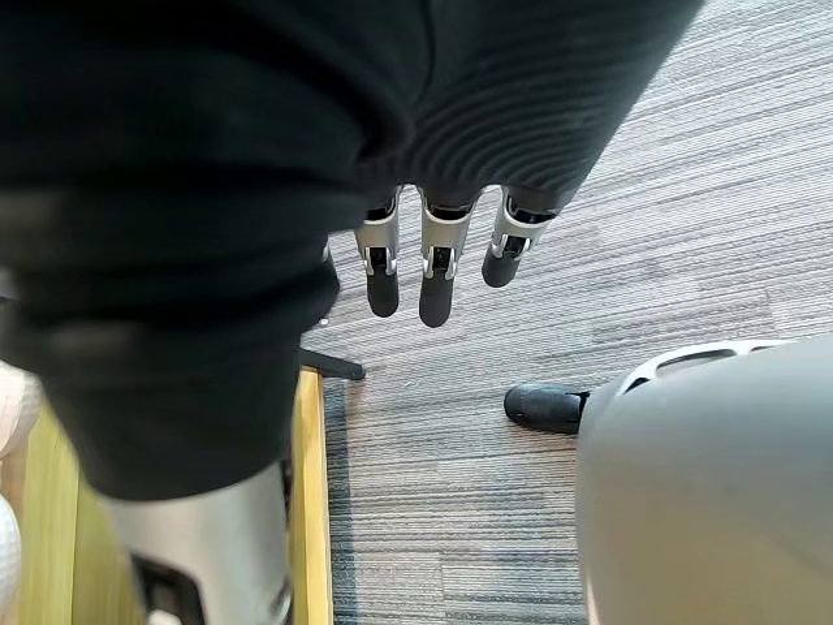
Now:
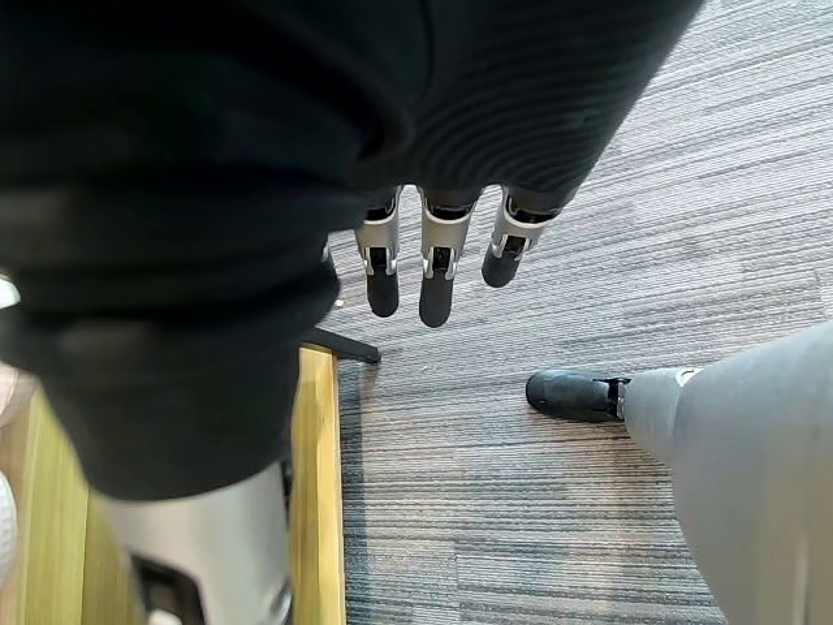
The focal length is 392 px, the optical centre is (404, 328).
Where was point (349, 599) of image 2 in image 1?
[337, 614]
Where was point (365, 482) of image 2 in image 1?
[351, 497]
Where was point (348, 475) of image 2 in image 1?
[334, 491]
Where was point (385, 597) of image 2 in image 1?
[373, 609]
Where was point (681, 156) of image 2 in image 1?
[640, 184]
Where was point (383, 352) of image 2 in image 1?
[367, 369]
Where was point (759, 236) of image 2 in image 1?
[714, 257]
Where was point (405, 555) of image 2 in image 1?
[392, 568]
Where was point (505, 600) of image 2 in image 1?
[489, 608]
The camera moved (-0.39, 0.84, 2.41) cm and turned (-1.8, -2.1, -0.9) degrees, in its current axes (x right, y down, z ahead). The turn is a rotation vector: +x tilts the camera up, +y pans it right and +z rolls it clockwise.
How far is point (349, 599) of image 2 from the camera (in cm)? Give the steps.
Match in image 1: (337, 614)
Lens distortion: small
Corrected for the turn = (337, 614) rotated by (1.8, 2.1, 0.9) degrees = (349, 593)
Shift in y = 593 - 599 = -6 px, too small to triangulate
Estimated depth ~ 56.7 cm
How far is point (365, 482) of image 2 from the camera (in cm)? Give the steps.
Match in image 1: (351, 497)
Lens distortion: small
Corrected for the turn = (351, 497) rotated by (1.8, 2.1, 0.9) degrees = (364, 481)
Shift in x = 364 - 365 = -1 px, too small to triangulate
Estimated depth ~ 58.7 cm
